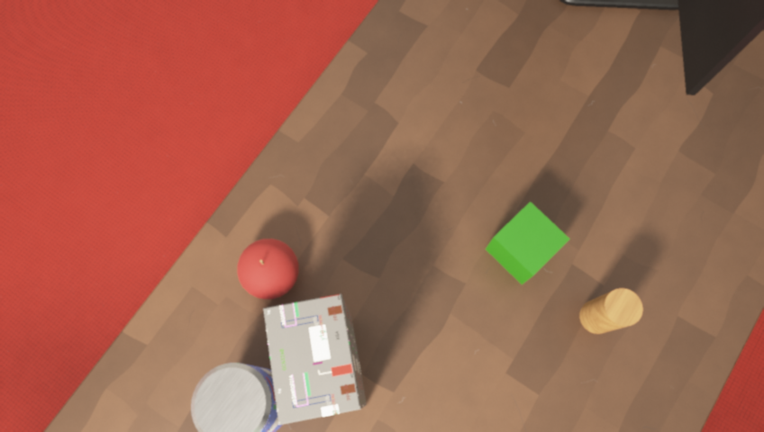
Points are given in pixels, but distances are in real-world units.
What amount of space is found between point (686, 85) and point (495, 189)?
0.701 feet

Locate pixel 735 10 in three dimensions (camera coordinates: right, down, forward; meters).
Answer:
(0.275, -0.160, 0.485)

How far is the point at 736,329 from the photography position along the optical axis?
0.642 m

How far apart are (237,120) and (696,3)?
136.6 cm

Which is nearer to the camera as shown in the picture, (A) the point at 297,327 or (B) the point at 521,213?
(A) the point at 297,327

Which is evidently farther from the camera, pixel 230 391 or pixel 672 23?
pixel 672 23

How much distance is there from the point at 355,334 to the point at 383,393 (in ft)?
0.215

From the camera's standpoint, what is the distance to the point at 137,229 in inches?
64.86

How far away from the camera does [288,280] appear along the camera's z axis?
0.615 m

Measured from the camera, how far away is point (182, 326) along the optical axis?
25.39 inches

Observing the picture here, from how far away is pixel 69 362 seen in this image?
1555 mm

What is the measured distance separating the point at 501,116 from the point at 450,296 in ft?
0.704

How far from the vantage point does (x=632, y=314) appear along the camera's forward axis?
0.571m

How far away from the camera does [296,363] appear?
18.75 inches

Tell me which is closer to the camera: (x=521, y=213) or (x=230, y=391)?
(x=230, y=391)

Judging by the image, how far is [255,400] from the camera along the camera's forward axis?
50.7 cm

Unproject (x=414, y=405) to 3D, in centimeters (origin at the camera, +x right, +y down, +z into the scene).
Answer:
(3.3, 18.9, 62.3)
